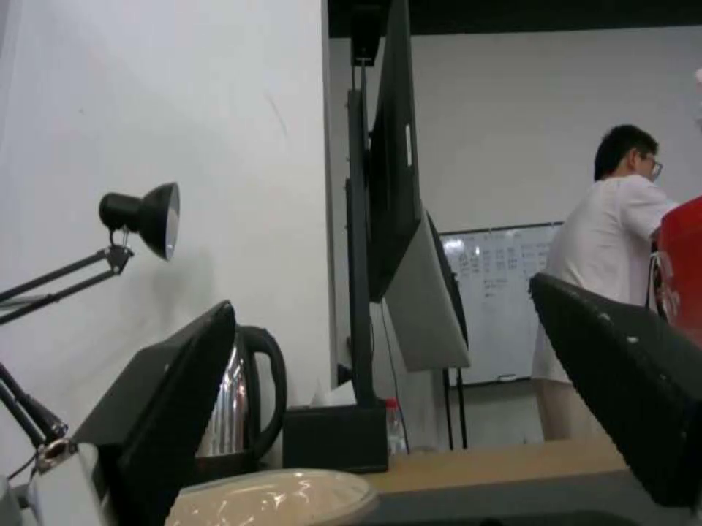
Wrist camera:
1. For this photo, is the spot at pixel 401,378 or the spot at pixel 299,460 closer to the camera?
spot at pixel 299,460
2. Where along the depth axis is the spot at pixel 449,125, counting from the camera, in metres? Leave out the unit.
3.27
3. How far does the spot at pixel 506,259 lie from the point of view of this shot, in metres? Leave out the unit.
2.78
